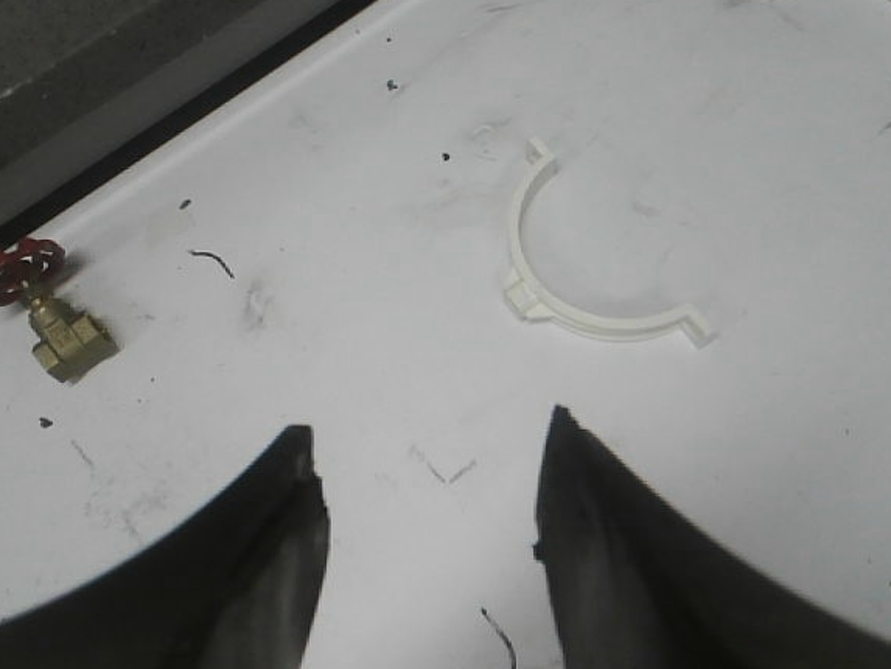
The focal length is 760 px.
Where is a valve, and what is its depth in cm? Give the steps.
Position in the image: (75, 343)
Endpoints: (3, 251), (85, 372)
Span in pixels = √((85 − 3)² + (372 − 251)²) = 146 px
Actual span ≈ 7.6 cm
Distance = focal length × actual span / span in pixels = 760 × 7.6 / 146 = 39.6 cm
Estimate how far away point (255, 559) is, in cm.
8.3
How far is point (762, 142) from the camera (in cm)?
44.1
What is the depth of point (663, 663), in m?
0.076
